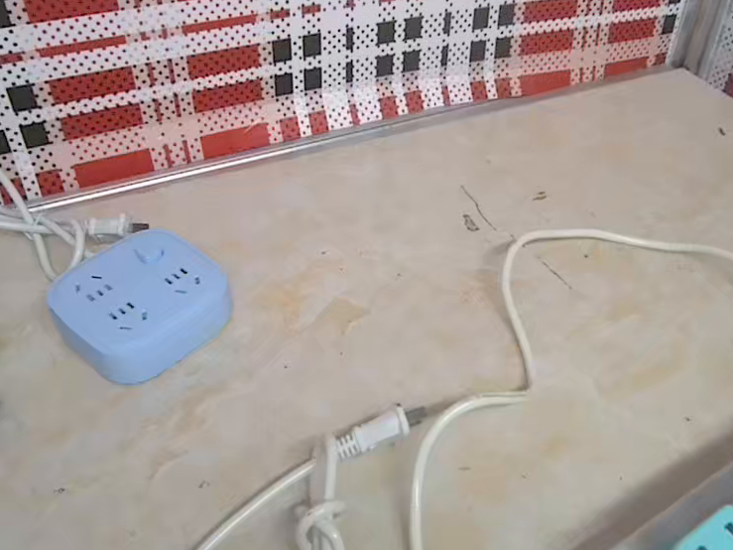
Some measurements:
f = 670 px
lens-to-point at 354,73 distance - 68.5 cm
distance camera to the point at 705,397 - 42.7 cm
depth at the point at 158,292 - 45.0 cm
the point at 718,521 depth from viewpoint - 28.3 cm
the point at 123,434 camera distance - 40.9 cm
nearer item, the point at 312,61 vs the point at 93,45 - the point at 93,45
